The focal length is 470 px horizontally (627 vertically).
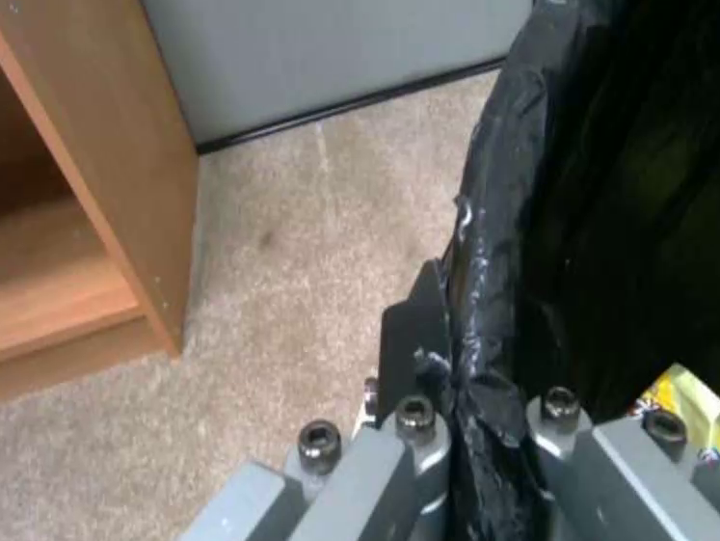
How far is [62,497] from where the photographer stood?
0.450 meters

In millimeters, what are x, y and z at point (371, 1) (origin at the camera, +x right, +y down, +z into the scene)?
(18, -281, 665)

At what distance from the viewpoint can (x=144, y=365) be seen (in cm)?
52.2

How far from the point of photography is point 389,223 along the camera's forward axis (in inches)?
23.00

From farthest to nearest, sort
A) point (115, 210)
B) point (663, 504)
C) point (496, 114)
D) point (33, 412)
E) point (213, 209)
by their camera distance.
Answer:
1. point (213, 209)
2. point (33, 412)
3. point (115, 210)
4. point (496, 114)
5. point (663, 504)

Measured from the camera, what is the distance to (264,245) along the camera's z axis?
603 millimetres

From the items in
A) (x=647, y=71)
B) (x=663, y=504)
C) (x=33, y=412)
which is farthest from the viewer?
(x=33, y=412)

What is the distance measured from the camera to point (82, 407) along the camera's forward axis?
507mm

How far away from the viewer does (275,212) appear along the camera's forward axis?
25.03 inches

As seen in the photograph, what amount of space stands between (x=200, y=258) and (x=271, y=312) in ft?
0.446

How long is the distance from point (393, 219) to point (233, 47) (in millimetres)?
297

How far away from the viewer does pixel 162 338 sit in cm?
50.0

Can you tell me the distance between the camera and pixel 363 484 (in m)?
0.079

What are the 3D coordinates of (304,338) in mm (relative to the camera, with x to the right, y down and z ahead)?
(-59, 55, 504)

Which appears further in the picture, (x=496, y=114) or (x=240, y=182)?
(x=240, y=182)

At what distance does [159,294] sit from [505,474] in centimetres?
46.9

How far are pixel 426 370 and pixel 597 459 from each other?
41mm

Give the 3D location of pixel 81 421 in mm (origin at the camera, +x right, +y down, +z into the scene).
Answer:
(-289, 119, 496)

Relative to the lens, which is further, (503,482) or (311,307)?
(311,307)

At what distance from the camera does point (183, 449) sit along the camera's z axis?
17.76 inches

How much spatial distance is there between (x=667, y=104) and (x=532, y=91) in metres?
0.076

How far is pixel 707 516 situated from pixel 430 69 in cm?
71.9

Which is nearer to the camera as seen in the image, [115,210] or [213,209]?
[115,210]
